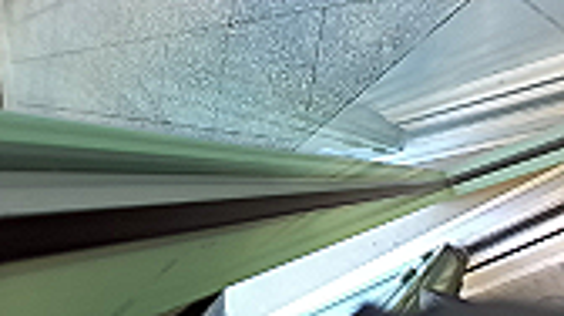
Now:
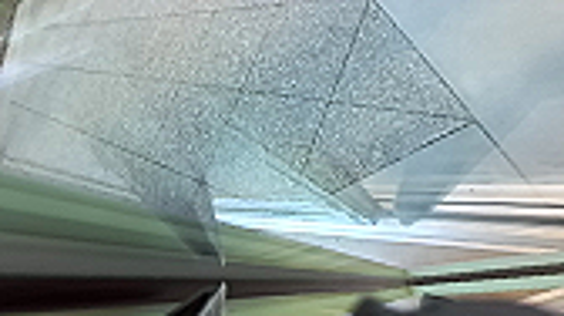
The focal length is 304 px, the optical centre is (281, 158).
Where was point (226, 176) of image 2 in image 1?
[236, 118]
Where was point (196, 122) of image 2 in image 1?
[193, 72]
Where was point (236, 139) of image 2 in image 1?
[236, 77]
